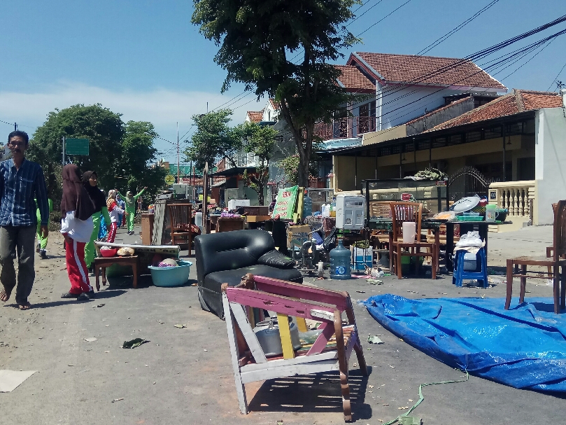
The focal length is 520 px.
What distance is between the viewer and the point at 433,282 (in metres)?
8.23

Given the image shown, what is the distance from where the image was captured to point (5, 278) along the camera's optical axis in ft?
20.5

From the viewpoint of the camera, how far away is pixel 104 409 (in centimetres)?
338

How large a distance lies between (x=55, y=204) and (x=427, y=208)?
28479 mm

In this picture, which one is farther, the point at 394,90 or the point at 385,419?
the point at 394,90

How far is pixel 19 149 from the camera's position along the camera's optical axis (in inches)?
240

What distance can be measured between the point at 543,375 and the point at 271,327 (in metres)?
1.91

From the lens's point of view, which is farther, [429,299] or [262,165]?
[262,165]

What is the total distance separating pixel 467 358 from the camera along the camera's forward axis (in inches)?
160

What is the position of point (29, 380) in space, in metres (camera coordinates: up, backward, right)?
(-1.29, -3.90, -1.94)

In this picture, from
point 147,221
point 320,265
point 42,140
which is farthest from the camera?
point 42,140

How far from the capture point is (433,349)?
14.6 ft

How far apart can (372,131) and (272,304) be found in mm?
27189

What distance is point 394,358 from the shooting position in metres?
4.47

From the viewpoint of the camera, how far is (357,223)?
9348 millimetres

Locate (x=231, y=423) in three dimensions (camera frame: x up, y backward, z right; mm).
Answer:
(-1304, -3216, -317)

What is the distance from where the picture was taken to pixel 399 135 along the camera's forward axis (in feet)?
85.1

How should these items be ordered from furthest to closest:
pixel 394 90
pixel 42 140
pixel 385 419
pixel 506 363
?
pixel 42 140, pixel 394 90, pixel 506 363, pixel 385 419

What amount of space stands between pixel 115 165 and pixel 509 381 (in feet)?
124

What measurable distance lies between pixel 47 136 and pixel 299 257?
31603 mm

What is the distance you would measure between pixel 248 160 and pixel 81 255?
128 ft

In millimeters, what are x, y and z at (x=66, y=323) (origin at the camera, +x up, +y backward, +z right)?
(-1225, -5649, -2394)

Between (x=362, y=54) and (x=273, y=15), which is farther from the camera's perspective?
(x=362, y=54)
